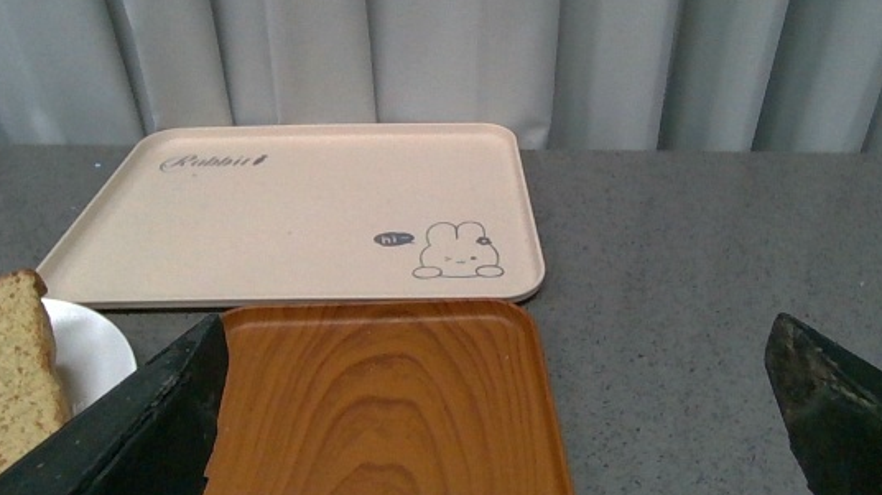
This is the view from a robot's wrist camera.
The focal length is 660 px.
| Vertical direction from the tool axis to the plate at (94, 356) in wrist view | Down |
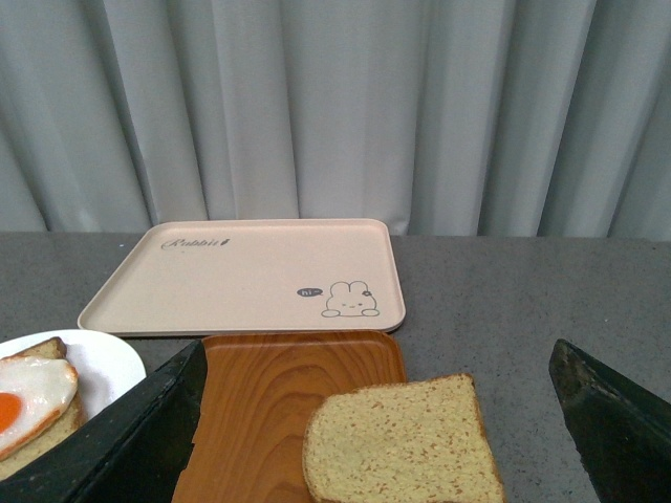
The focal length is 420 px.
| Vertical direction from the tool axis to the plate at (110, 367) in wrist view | Down |
